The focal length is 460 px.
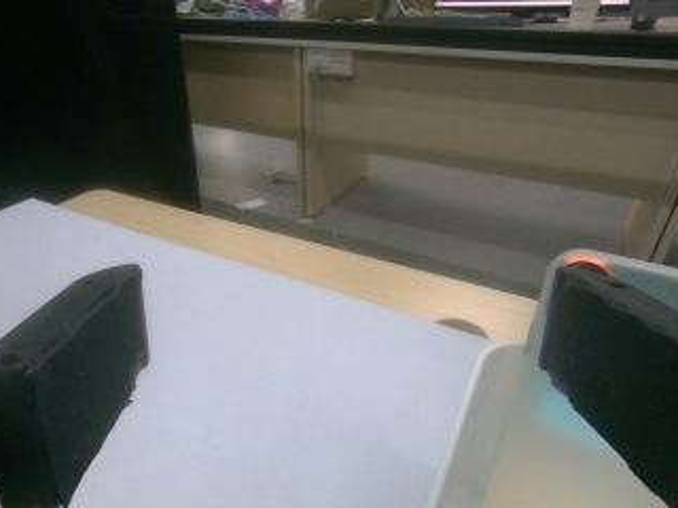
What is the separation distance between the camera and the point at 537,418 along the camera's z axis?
8.66 inches

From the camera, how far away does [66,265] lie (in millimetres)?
434

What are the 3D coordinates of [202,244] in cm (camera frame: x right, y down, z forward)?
(-15.5, -1.1, 50.8)

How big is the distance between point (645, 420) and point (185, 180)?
155.5 cm

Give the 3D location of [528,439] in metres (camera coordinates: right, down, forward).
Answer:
(0.089, 0.088, 0.225)

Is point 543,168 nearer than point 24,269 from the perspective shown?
No

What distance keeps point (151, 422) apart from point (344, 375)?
131 millimetres

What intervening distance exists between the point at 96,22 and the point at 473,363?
146.0 cm

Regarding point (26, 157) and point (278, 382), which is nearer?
point (278, 382)

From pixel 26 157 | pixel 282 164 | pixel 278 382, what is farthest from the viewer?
pixel 282 164

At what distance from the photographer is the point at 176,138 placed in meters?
1.429

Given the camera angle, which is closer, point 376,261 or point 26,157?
point 376,261

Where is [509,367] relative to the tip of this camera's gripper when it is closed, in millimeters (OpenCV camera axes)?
(77, 42, 101)

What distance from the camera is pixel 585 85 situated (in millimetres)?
1340

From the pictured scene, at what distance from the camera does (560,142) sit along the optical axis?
1.444 m

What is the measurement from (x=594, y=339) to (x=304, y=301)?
1.048 feet

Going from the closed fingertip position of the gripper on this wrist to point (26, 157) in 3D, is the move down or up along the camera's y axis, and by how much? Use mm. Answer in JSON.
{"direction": "up", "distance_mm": 287}

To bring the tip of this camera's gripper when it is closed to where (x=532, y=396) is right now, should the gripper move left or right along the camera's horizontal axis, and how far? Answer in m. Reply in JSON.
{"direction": "right", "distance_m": 0.088}

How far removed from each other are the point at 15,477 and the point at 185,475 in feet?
0.719

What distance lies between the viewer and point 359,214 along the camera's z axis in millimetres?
2009

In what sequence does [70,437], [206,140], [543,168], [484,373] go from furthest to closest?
1. [206,140]
2. [543,168]
3. [484,373]
4. [70,437]

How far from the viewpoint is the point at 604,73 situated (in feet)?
4.280

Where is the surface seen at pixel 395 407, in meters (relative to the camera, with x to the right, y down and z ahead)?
(0.035, 0.099, 0.300)

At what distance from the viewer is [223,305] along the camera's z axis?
38.6 centimetres

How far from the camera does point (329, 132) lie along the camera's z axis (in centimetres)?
175.1

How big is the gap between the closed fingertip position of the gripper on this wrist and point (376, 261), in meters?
0.373

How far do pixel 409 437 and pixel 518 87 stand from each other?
4.531 ft
